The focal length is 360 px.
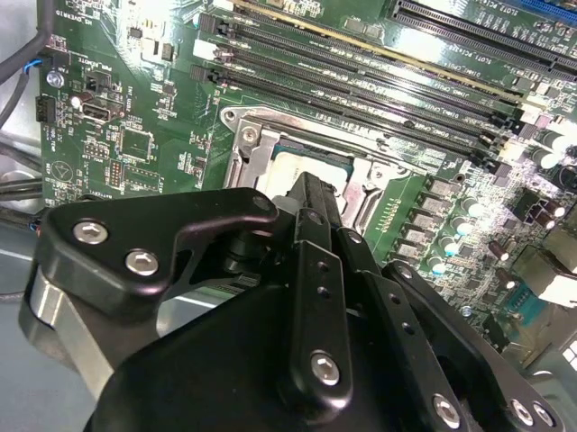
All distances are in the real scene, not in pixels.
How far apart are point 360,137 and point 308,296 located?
12.4 cm

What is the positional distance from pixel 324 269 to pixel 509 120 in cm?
13.1

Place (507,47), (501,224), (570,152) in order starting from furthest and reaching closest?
(501,224)
(570,152)
(507,47)

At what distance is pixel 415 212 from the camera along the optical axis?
0.659 ft

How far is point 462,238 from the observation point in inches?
8.32

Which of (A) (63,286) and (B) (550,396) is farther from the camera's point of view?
(B) (550,396)

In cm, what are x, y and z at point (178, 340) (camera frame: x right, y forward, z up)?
(-1.9, 6.4, -2.3)

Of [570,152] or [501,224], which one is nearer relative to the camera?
[570,152]

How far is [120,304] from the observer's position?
0.065 meters

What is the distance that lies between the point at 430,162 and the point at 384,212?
3.7 cm

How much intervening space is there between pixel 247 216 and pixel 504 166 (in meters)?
0.136

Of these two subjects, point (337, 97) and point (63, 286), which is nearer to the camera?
point (63, 286)

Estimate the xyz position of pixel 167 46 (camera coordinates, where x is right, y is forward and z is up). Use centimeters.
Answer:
(-5.7, 16.8, 8.0)

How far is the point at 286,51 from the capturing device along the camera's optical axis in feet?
0.542

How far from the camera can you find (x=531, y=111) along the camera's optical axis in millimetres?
161

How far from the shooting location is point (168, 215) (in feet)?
0.281

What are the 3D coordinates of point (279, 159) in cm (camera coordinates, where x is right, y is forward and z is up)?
(-0.4, 18.4, 2.8)

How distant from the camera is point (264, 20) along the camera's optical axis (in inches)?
6.25

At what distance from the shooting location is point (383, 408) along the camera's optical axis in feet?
0.226

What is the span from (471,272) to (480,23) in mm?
141

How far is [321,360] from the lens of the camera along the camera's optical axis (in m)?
0.064

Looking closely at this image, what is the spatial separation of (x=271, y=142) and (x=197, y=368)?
137 millimetres

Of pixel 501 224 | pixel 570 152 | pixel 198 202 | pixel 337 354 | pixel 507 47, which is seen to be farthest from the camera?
pixel 501 224
